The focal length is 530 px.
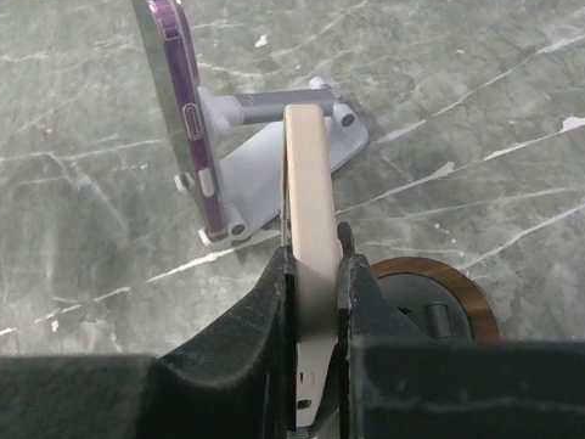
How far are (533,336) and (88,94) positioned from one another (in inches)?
17.23

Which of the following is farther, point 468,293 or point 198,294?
point 198,294

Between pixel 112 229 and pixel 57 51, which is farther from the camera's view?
pixel 57 51

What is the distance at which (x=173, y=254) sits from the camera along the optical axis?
1.192ft

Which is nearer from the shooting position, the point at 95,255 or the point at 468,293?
the point at 468,293

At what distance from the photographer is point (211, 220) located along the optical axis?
0.306 metres

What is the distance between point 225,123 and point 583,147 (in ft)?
0.627

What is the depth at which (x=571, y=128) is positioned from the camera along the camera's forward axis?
0.270 meters

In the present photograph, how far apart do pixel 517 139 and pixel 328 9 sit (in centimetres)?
19.9

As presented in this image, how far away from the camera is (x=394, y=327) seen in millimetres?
87

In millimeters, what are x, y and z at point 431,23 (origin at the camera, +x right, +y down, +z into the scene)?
(96, -135, 351)

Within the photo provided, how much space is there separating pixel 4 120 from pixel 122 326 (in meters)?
0.313

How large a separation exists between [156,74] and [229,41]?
18.4 cm

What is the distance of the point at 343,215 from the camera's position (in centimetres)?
31.4

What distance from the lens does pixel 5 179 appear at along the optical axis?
50.0 cm

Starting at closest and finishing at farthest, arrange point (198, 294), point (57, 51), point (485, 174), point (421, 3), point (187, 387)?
point (187, 387) → point (485, 174) → point (198, 294) → point (421, 3) → point (57, 51)

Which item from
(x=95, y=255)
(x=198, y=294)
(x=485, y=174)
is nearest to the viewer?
(x=485, y=174)

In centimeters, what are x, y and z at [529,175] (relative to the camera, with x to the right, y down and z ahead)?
(12.7, -2.3, 27.0)

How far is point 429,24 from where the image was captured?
0.351 metres

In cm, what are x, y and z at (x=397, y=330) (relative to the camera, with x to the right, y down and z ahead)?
(1.7, 1.8, 8.5)

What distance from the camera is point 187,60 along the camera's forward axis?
0.754 ft

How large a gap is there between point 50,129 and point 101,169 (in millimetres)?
102

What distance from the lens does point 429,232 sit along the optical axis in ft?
0.928
